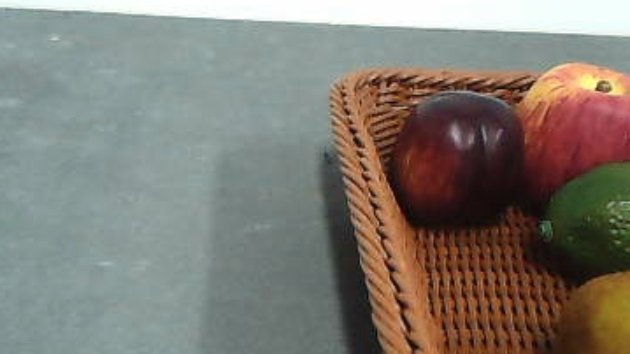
<question>Horizontally, relative to the wicker basket seen at (467, 300), is the green fruit seen at (627, 214) left or right in the picture?</question>
<answer>Right.</answer>
<question>Is the measured width of the dark purple fruit seen at (460, 144) below 11cm?</question>
<answer>Yes.</answer>
<question>From the camera's view, compared with the wicker basket seen at (467, 300), is the red apple seen at (588, 116) right or left?</question>
<answer>Right.</answer>
<question>Please state whether the green fruit seen at (627, 214) is down or up from the wicker basket seen at (467, 300) in the image frame.</question>
<answer>Up.</answer>
<question>State whether the green fruit seen at (627, 214) lies to the right or left of the dark purple fruit seen at (460, 144) as seen in the image.</question>
<answer>Right.</answer>
